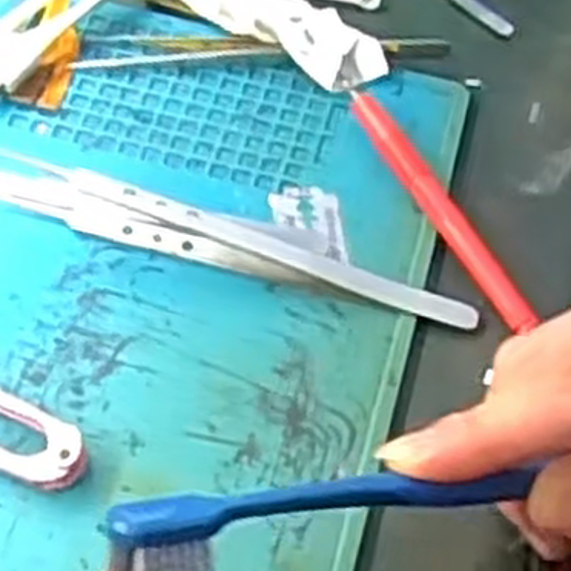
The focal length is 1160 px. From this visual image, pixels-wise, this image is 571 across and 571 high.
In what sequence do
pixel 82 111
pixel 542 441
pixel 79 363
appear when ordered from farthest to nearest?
pixel 82 111
pixel 79 363
pixel 542 441

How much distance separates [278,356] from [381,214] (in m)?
0.065

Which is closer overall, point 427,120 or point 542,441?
point 542,441

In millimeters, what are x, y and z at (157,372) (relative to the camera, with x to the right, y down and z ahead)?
(-38, 26, 341)

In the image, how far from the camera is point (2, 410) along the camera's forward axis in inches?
12.84

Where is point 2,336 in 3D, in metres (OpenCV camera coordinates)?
(-0.084, 0.015, 0.344)

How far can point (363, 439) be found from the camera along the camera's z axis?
33.2cm

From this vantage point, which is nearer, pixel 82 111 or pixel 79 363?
pixel 79 363

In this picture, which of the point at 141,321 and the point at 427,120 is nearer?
the point at 141,321

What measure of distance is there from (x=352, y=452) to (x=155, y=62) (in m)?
0.164

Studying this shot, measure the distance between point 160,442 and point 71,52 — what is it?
159 millimetres

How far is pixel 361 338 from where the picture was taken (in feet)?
1.158

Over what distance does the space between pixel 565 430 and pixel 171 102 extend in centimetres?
20.4

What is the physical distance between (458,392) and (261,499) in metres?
0.118

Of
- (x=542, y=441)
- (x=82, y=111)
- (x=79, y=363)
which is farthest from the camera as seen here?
(x=82, y=111)

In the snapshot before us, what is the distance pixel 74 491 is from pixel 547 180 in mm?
190

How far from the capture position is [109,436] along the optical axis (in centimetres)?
32.8

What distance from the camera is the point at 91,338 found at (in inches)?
13.63

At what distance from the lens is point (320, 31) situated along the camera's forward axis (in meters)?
0.410

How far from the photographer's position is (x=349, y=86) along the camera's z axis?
0.409 meters

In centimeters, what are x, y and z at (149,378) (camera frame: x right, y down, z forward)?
(-4.0, 2.7, 33.9)

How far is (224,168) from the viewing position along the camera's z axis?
39.0 cm

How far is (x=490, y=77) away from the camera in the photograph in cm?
42.7
